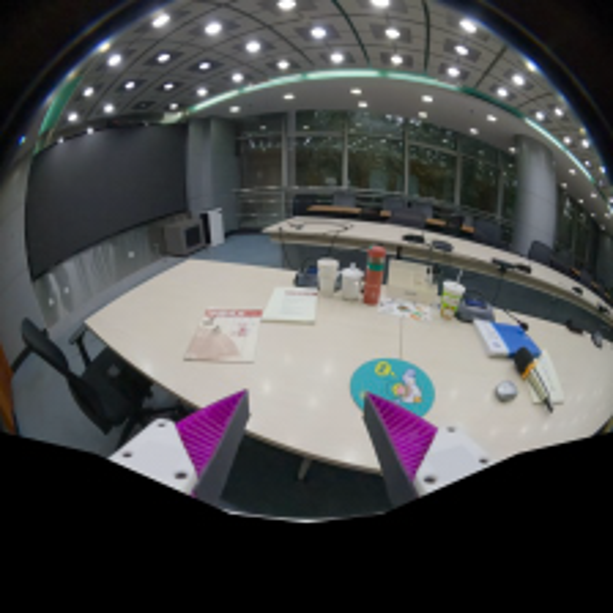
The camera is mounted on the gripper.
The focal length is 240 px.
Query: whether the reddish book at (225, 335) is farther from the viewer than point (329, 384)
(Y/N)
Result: Y.
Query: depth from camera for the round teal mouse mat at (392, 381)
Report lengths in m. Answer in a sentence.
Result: The round teal mouse mat at (392, 381) sits 0.56 m from the camera.
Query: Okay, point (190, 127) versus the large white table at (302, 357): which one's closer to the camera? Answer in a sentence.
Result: Of point (190, 127) and the large white table at (302, 357), the camera is closer to the large white table at (302, 357).
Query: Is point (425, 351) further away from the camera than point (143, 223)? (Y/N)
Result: N.
